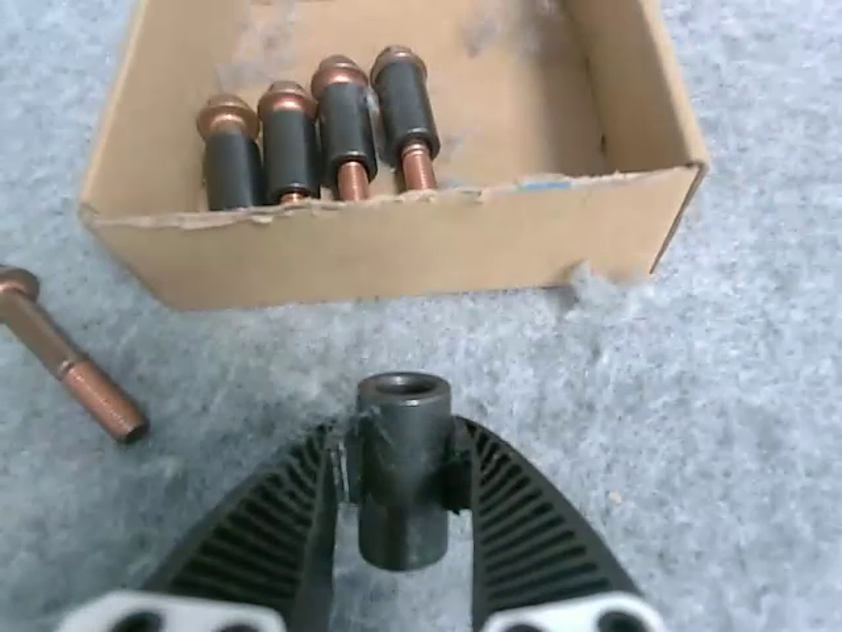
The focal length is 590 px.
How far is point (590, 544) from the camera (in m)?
0.086
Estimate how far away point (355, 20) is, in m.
0.250
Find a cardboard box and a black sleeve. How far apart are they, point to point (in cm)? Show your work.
Cardboard box: pixel (395, 252), depth: about 15.6 cm
Black sleeve: pixel (401, 487), depth: about 10.9 cm
Offset across the image: about 4.9 cm
Depth offset = 15.6 - 10.9 = 4.7 cm
Total distance = sqrt(offset across the image^2 + depth offset^2) = sqrt(4.9^2 + 4.7^2) = 6.8 cm
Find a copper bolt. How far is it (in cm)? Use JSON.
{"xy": [66, 357], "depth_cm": 16.8}
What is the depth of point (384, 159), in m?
0.203
